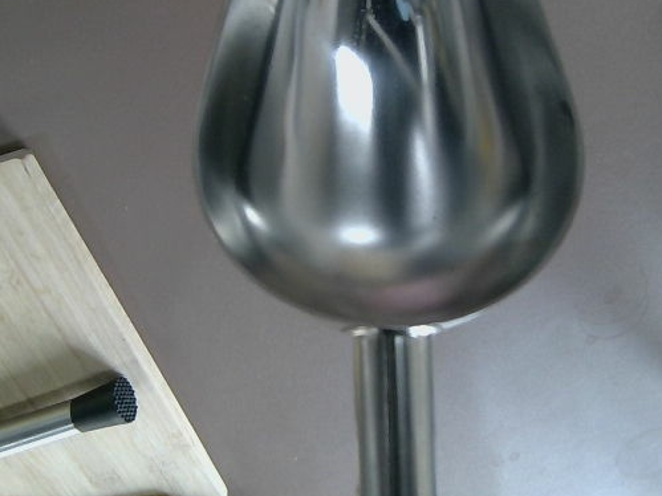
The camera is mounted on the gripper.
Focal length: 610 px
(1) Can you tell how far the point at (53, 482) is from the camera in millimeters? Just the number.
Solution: 477
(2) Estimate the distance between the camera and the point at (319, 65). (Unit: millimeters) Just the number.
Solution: 112
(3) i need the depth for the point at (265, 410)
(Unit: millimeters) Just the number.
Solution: 490
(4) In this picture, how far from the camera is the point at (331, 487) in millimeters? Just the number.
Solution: 542
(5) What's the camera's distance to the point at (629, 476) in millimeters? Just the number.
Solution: 587
